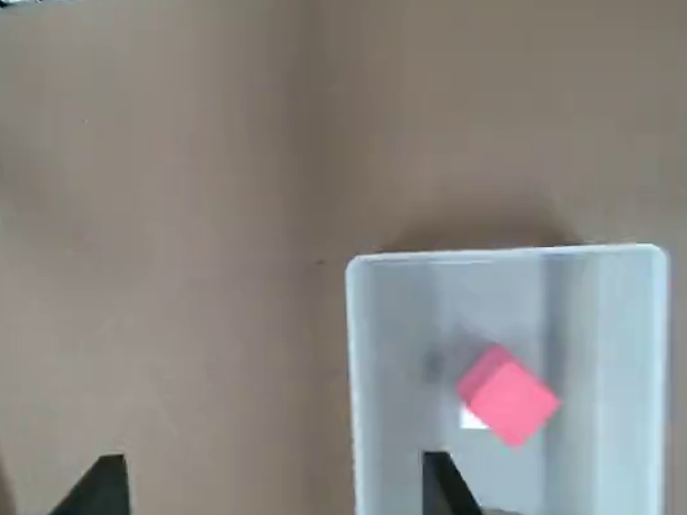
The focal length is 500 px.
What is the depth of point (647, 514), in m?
0.40
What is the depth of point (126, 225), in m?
0.54
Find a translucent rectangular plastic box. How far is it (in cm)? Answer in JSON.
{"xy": [580, 311], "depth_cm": 47.3}
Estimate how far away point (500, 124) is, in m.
0.47
